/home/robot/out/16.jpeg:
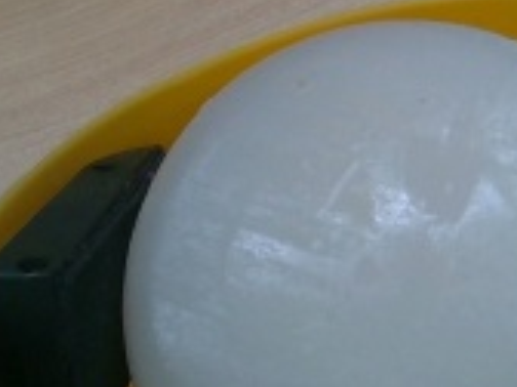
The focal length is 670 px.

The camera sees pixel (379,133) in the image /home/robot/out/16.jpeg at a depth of 0.072 meters.
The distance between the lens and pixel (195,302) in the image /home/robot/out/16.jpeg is 0.072 meters.
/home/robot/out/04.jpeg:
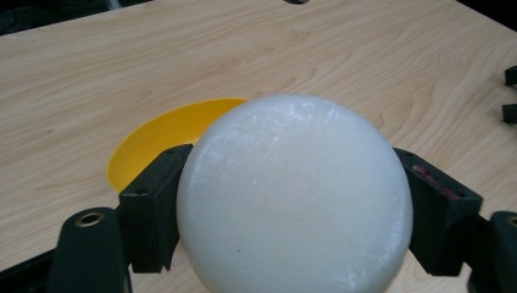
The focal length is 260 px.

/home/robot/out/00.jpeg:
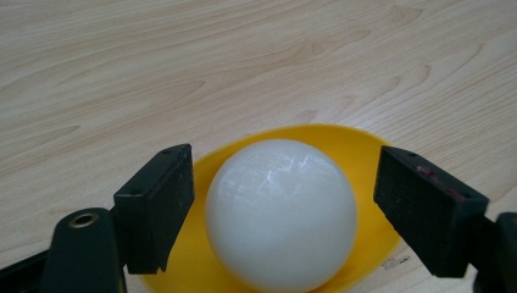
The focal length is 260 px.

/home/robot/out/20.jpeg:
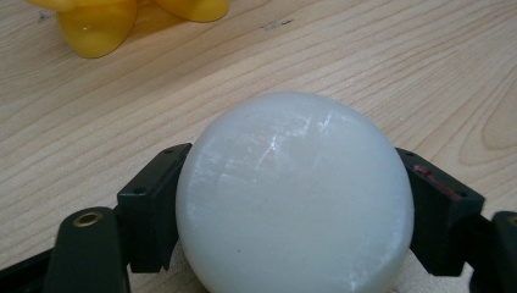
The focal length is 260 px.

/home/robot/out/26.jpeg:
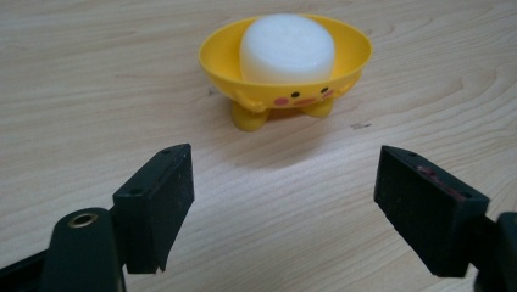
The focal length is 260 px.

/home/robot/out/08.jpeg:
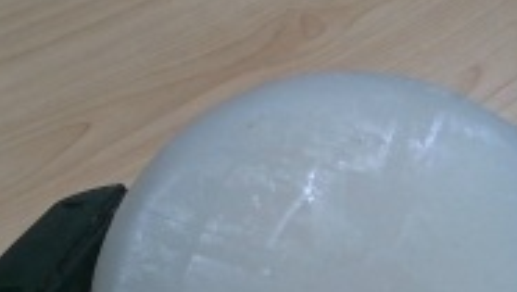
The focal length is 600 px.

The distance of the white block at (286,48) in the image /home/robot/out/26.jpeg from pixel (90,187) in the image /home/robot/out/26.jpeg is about 0.157 meters.
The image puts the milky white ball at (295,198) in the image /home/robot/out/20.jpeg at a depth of 0.068 meters.
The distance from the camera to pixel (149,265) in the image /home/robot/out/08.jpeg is 0.072 meters.
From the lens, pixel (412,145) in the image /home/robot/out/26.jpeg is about 0.220 meters away.
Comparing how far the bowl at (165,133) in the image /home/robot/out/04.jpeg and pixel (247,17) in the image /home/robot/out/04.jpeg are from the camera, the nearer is the bowl at (165,133) in the image /home/robot/out/04.jpeg.
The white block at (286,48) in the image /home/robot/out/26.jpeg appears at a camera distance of 0.169 meters.
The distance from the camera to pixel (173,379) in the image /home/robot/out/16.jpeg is 0.072 meters.
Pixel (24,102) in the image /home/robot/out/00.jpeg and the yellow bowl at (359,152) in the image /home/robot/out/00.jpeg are 0.242 meters apart.
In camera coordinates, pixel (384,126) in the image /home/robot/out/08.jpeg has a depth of 0.076 meters.
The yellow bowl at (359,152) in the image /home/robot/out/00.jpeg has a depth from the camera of 0.134 meters.
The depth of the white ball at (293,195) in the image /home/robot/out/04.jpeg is 0.069 meters.
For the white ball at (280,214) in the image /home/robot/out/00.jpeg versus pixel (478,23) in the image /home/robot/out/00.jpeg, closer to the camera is the white ball at (280,214) in the image /home/robot/out/00.jpeg.
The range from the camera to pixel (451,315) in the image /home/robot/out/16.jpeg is 0.065 meters.
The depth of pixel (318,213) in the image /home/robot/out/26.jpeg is 0.180 meters.
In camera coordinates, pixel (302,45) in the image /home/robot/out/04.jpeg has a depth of 0.353 meters.
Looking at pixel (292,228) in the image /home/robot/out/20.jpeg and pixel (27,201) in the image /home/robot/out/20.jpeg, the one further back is pixel (27,201) in the image /home/robot/out/20.jpeg.
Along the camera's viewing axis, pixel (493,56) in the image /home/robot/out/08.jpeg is 0.259 meters out.
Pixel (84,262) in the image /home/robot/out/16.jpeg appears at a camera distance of 0.072 meters.
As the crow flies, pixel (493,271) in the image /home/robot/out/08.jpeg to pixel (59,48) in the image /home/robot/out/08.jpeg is 0.234 meters.
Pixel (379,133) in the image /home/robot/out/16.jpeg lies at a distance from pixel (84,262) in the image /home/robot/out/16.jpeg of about 0.034 meters.
